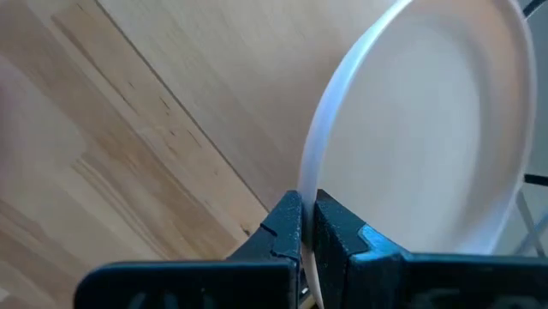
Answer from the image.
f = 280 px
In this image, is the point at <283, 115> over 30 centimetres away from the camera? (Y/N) N
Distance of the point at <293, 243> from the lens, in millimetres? 65
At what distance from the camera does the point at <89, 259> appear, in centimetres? 25.8
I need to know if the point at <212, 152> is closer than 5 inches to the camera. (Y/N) N
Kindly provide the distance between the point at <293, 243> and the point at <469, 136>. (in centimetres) 16.2
